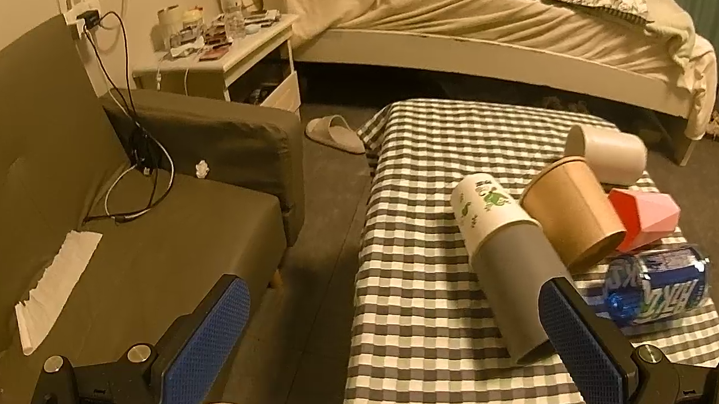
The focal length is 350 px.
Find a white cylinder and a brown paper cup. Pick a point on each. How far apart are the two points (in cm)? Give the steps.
White cylinder: pixel (484, 206), depth ≈ 30.1 cm
Brown paper cup: pixel (566, 198), depth ≈ 29.2 cm
Difference in the image plane ≈ 7.8 cm
Depth difference = 30.1 - 29.2 = 0.9 cm
Total distance = √(difference in the image plane² + depth difference²) = √(7.8² + 0.9²) = 7.9 cm
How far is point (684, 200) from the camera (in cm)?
111.4
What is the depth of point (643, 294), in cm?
22.6
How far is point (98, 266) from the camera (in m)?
0.50
